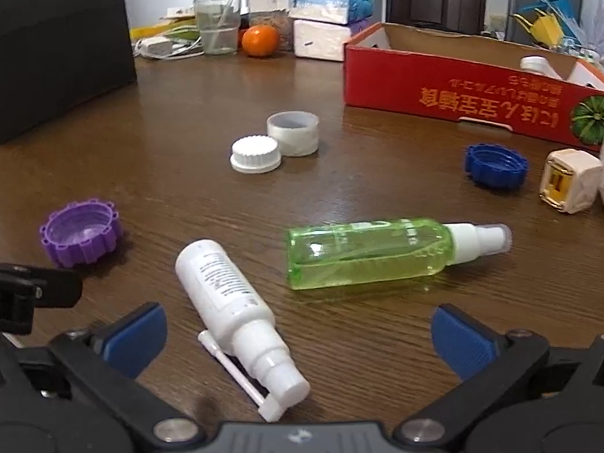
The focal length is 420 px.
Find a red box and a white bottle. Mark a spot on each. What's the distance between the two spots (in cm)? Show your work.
Red box: at (399, 69), depth ≈ 42.3 cm
White bottle: at (229, 306), depth ≈ 17.7 cm
Difference in the image plane ≈ 23.3 cm
Depth difference = 42.3 - 17.7 = 24.6 cm
Distance = √(difference in the image plane² + depth difference²) = √(23.3² + 24.6²) = 33.9 cm
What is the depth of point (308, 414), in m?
0.16
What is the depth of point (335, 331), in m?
0.20
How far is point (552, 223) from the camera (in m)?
0.27
